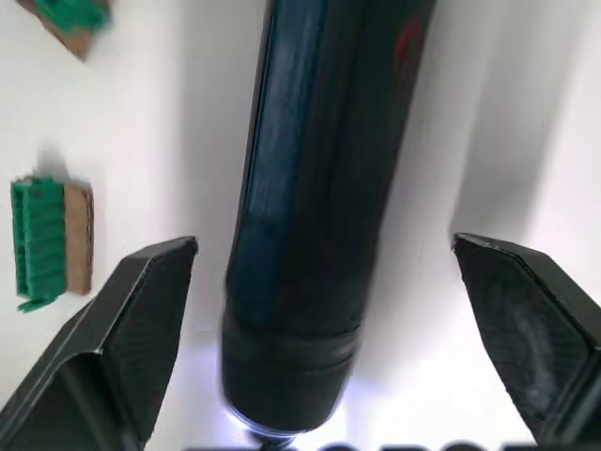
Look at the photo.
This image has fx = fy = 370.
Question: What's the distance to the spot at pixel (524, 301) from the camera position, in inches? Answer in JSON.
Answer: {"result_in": 2.8}

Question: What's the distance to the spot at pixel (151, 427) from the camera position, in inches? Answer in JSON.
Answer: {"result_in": 2.9}

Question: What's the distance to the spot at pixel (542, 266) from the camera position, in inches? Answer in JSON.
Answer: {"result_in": 2.8}

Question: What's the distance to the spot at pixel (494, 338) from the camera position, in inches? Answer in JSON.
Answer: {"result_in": 3.2}

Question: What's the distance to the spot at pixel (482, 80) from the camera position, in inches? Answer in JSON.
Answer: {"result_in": 3.7}

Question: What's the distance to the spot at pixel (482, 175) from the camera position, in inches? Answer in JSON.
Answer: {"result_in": 3.9}

